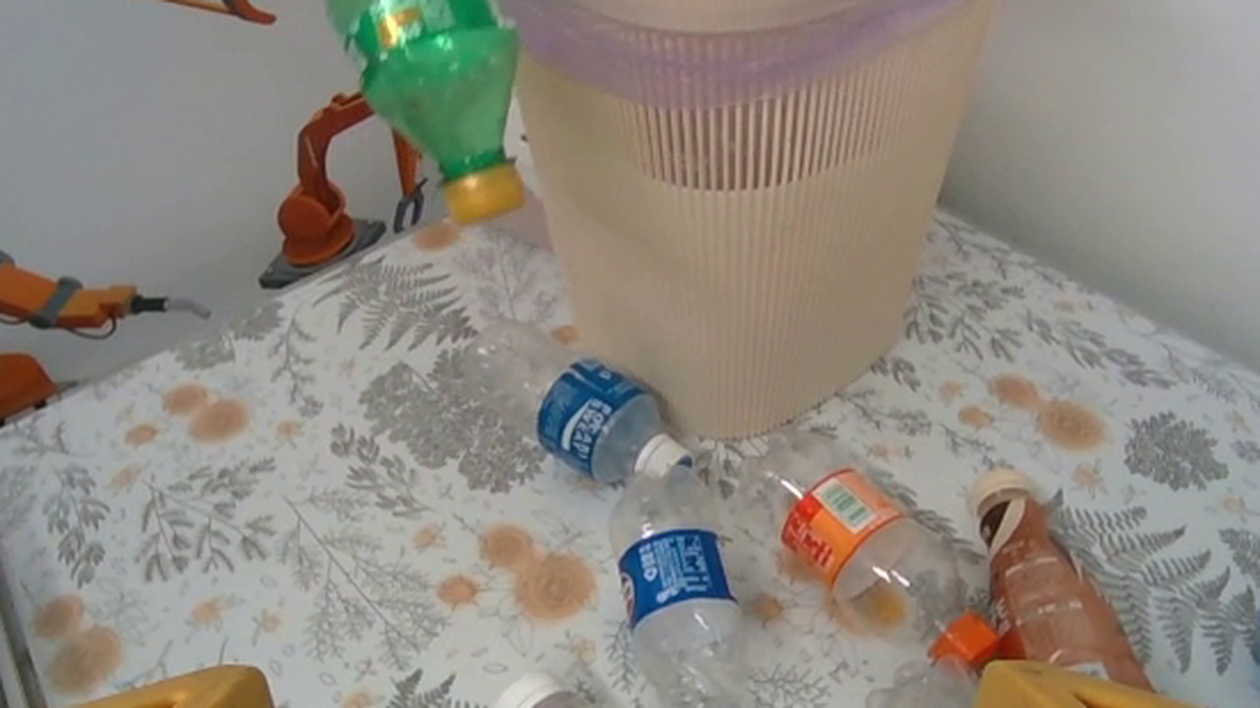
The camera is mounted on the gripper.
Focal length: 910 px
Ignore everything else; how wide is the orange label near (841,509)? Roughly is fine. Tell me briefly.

Close to 2 inches.

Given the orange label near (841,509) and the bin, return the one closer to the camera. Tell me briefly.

The bin sits closer.

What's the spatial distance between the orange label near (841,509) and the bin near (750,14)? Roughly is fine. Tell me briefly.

Roughly 10 inches.

